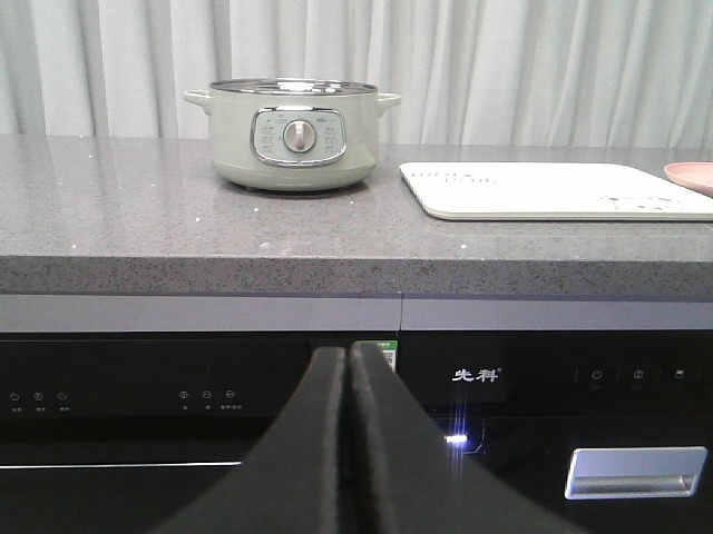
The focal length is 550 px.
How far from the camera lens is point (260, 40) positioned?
3.503 ft

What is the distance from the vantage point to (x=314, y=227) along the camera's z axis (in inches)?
24.32

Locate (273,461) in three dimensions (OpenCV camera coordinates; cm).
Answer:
(-0.9, 2.9, 7.4)

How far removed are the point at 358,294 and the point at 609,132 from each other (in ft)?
2.786

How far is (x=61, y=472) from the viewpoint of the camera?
0.598 meters

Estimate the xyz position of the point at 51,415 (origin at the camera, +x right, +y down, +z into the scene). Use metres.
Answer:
(-0.306, 0.183, 0.590)

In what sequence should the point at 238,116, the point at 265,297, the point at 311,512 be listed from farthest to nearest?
the point at 238,116 > the point at 265,297 > the point at 311,512

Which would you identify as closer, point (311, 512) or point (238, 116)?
point (311, 512)

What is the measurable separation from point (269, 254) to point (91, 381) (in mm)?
233

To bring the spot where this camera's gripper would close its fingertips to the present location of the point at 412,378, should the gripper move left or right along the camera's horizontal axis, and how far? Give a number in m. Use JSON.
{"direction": "right", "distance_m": 0.077}

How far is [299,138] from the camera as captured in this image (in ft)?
2.211

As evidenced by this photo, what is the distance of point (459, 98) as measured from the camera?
112.4 cm

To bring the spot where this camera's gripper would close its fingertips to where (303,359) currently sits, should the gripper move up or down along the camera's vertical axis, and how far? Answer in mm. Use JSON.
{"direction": "down", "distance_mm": 95}

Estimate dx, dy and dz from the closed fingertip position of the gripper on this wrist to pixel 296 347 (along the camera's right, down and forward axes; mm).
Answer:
(-48, 81, 462)

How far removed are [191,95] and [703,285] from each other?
643mm

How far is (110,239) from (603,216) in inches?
21.84

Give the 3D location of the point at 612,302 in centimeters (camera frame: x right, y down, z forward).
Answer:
(27.9, 6.2, 57.5)

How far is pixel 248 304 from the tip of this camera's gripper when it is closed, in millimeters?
450

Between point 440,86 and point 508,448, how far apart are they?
27.96 inches

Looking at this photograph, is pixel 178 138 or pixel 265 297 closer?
pixel 265 297

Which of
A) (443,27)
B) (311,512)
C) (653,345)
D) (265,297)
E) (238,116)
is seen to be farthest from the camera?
(443,27)

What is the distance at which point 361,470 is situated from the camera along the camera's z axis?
9.7 centimetres

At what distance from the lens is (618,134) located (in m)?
1.151

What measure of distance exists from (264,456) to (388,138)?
1107mm

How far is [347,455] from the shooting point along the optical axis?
10.9 cm

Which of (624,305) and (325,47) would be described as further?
(325,47)

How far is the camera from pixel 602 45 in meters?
1.102
